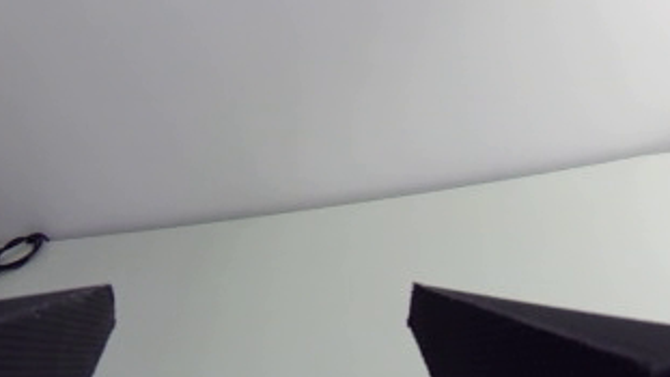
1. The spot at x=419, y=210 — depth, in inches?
Close to 29.3 inches.
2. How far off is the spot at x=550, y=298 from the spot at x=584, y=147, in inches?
Estimated: 15.7 inches.
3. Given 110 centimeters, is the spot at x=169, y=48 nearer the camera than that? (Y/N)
Y
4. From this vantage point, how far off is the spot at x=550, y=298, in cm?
Approximately 52.3 centimeters.
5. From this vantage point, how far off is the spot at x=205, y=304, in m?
It's 0.583 meters away.
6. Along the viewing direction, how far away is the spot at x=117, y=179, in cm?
I'd estimate 72.0 centimeters.
